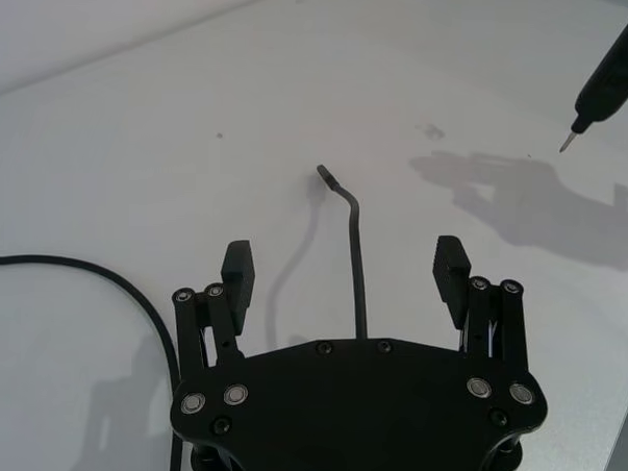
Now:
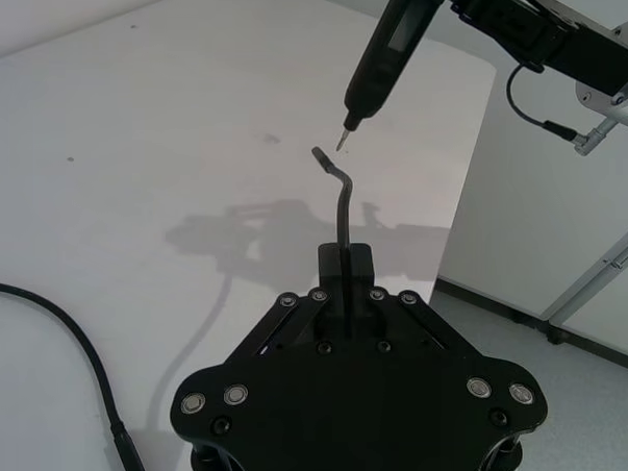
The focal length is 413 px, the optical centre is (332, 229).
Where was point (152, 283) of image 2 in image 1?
[265, 285]
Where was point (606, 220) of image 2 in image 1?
out of view
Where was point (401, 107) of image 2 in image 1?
hidden
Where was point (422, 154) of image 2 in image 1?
[626, 163]
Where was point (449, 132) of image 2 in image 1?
out of view
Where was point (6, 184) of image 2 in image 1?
[146, 152]
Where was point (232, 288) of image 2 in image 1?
hidden
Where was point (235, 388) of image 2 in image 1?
on the gripper
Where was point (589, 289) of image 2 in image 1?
out of view
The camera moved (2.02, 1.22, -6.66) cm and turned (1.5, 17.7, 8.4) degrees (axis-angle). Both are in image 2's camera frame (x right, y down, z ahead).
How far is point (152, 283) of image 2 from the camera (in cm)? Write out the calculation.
Same point in image 1: (265, 285)
Lens distortion: small
With the camera's turn undone = (265, 285) rotated by (-1.5, -17.7, -8.4) degrees = (133, 323)
Shift in y = 323 - 283 = 40 px
Pixels from centre = 323 - 229 = 94 px
Depth = (focal length × move down - pixels from centre × move ahead) / shift = (413 × 1.22 - 94 × (-6.66)) / 40 = (503.86 - (-626.04)) / 40 = 1129.9 / 40 = 28.2 cm
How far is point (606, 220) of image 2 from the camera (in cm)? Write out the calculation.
Same point in image 1: out of view, so can't triangulate
Depth by eye ≈ 85.9 cm
